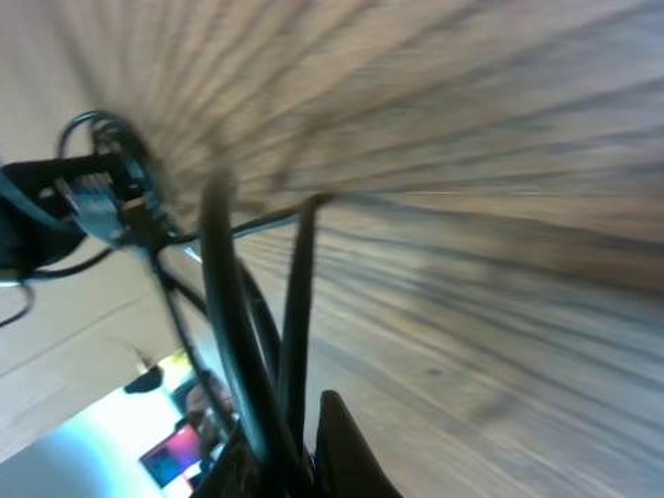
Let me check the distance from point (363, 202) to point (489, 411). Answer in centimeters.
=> Approximately 6.2 centimeters.
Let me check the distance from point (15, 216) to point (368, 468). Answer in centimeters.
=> Approximately 28.6 centimeters.
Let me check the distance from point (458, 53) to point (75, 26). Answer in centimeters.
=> Approximately 28.7 centimeters.
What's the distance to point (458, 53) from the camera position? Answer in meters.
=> Maybe 0.068 meters.
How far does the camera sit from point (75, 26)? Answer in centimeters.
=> Approximately 26.6 centimeters.
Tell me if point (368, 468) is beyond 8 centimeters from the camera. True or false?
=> False
